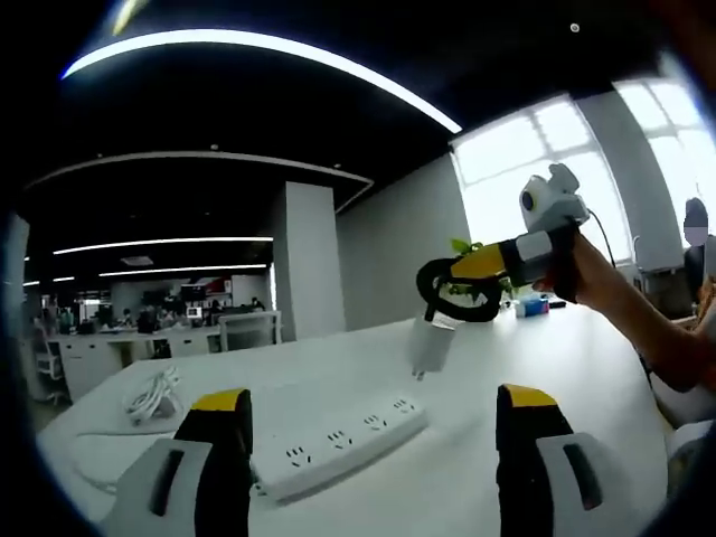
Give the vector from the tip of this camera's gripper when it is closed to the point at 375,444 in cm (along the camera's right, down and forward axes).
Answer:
(0.8, 10.6, 6.8)

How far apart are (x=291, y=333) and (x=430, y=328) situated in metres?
2.808

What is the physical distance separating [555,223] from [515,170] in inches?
96.19

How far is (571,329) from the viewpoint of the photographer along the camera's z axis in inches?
18.86

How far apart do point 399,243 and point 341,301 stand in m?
1.091

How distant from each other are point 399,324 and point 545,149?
89.02 inches

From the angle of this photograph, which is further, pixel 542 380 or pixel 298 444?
pixel 542 380

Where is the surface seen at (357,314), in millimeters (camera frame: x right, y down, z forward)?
(-186, 498, 3713)

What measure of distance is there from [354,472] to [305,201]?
3302 mm

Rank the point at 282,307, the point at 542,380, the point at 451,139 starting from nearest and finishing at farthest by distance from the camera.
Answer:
the point at 542,380 → the point at 451,139 → the point at 282,307

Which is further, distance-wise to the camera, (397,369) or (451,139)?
(451,139)

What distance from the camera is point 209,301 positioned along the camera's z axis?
4.191 metres

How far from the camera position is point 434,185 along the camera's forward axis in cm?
262.4

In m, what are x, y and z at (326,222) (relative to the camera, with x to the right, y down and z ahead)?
(-0.606, -0.859, 3.226)

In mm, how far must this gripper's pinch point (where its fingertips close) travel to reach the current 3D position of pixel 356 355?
569

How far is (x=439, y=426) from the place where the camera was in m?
0.234

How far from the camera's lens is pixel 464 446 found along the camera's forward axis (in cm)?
18.2

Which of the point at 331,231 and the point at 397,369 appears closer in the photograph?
the point at 397,369

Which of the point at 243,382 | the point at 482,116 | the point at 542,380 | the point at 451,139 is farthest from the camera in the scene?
the point at 451,139

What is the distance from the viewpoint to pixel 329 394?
0.379 meters

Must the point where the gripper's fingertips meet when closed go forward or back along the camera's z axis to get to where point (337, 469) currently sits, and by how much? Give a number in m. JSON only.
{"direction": "forward", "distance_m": 0.037}

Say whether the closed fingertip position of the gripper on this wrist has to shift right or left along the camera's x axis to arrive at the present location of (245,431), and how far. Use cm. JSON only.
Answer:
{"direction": "left", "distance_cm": 4.7}

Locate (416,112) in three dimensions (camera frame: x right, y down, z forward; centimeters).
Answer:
(51.1, -184.1, 203.8)

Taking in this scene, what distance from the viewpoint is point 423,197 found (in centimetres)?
275.0

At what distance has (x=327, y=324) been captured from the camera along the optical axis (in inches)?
116.71

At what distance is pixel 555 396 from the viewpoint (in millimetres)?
213

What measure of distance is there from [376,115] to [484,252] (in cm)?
259.2
